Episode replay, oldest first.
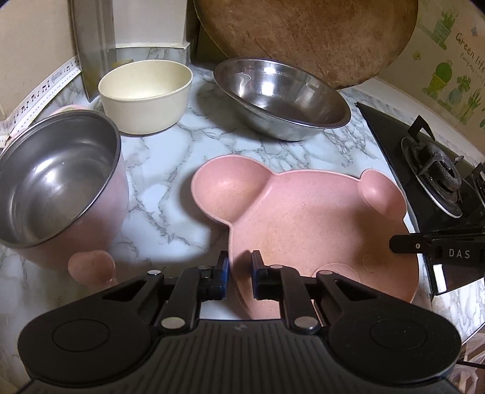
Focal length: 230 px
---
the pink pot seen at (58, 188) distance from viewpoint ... 0.158m.
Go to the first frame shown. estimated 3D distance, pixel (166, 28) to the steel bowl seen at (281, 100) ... 0.228m.
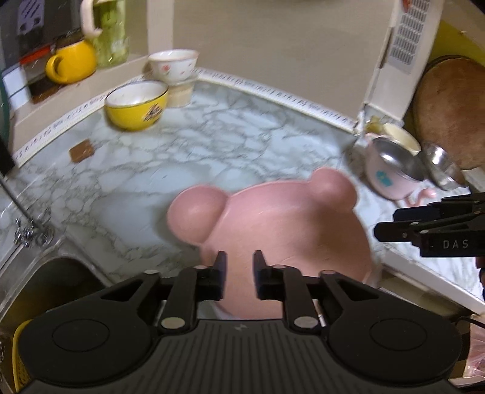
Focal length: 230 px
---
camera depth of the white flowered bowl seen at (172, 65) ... 0.398m.
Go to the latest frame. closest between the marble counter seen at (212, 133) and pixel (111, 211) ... Pixel (111, 211).
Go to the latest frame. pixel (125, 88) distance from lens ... 0.414m.
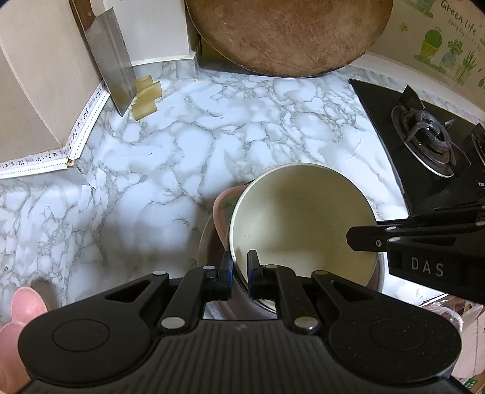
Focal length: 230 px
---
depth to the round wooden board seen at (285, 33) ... 0.332m.
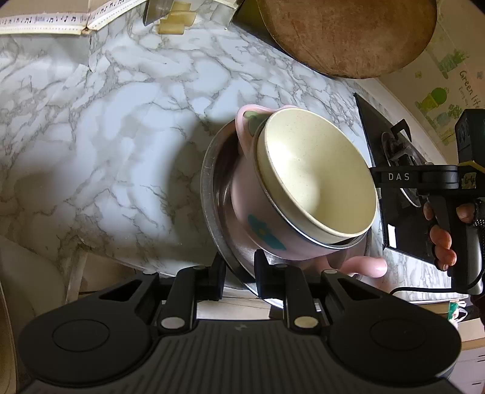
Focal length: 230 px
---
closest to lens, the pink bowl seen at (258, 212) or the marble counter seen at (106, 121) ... The pink bowl.
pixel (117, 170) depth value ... 0.187m.
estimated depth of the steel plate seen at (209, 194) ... 0.151m.
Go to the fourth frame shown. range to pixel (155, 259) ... 0.176m.
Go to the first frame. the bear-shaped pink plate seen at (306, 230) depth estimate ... 0.203m.
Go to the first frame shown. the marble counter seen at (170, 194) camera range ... 0.207m.
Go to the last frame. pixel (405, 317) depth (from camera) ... 0.052m.
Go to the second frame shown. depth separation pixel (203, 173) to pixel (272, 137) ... 0.089m.
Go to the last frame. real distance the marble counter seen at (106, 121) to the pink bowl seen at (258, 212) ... 0.184m.
